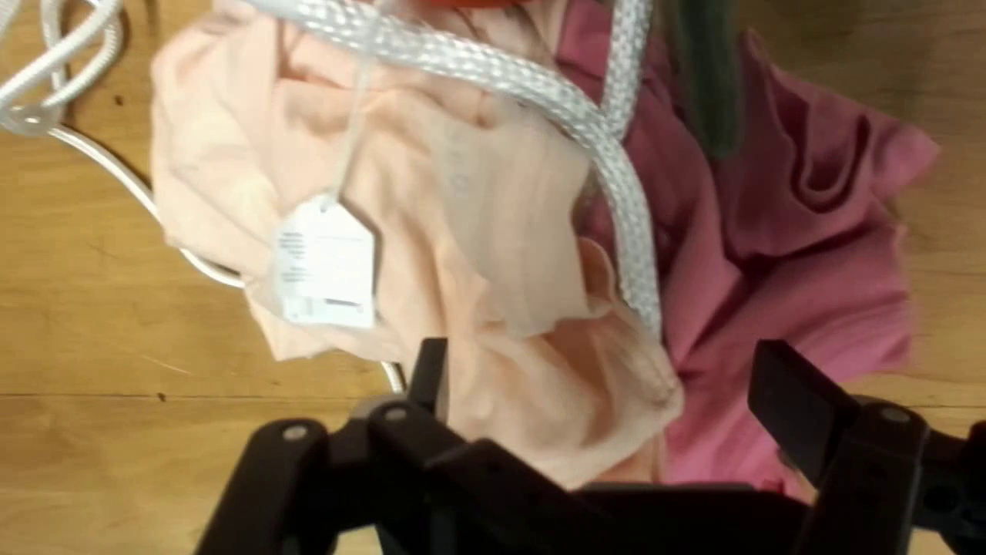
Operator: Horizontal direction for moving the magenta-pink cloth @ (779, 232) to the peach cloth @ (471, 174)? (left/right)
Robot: left
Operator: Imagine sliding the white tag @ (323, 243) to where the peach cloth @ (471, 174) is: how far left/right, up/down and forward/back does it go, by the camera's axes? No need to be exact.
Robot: right: 52 mm, up: 22 mm, back: 12 mm
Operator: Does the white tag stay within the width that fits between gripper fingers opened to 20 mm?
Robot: no
